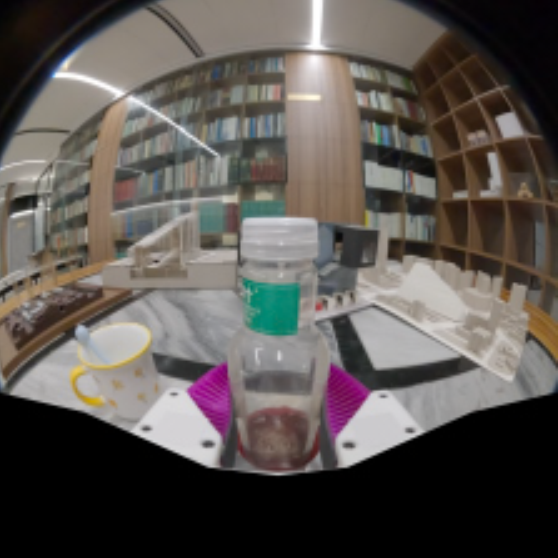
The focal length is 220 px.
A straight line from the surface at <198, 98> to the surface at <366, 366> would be 289 cm long.
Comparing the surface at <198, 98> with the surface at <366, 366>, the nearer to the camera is the surface at <366, 366>.
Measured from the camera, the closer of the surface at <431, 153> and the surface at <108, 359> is the surface at <108, 359>.
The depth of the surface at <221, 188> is 201 cm.
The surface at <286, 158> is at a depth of 188 cm.
